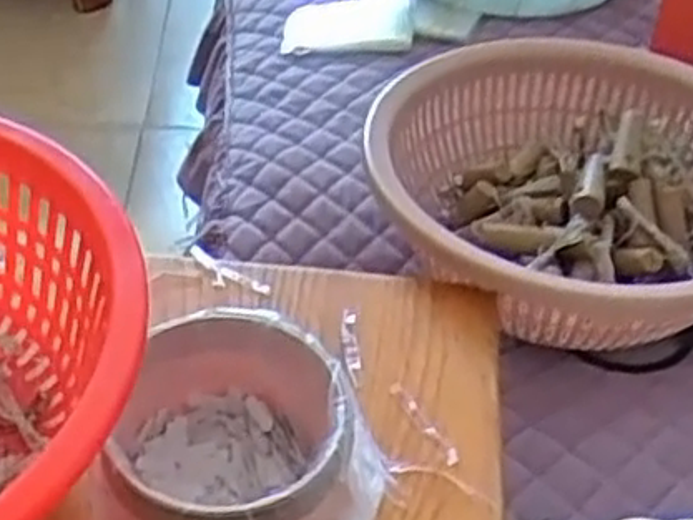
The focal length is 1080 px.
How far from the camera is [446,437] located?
0.587 m

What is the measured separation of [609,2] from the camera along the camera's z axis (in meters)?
1.010

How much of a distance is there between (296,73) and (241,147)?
9.7cm

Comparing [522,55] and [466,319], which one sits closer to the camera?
[466,319]

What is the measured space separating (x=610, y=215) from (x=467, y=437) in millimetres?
239

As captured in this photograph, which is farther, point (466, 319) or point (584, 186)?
point (584, 186)

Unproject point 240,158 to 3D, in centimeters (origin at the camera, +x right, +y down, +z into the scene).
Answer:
(-8.9, -8.5, 90.0)

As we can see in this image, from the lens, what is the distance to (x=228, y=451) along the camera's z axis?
549mm

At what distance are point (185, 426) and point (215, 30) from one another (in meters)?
0.648

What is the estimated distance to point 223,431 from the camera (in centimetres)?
55.7

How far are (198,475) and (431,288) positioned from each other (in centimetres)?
19.3

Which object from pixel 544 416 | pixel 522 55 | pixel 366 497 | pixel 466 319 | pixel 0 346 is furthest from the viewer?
pixel 522 55

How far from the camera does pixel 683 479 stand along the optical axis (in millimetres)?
673

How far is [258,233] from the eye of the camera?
84.3 centimetres

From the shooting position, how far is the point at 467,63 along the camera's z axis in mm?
797

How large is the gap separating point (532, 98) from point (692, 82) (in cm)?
11.3

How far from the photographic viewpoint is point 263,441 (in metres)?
0.551

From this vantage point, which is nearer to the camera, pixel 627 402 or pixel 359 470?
pixel 359 470

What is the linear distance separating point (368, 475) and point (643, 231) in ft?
1.031

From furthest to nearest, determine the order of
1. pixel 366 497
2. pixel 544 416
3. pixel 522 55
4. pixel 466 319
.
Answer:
1. pixel 522 55
2. pixel 544 416
3. pixel 466 319
4. pixel 366 497

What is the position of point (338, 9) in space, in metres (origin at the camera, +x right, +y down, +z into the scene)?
(-0.008, -0.234, 1.006)

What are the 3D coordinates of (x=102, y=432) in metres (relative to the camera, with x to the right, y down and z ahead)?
(-0.100, 0.071, 0.437)

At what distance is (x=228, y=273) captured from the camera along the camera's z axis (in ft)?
2.147
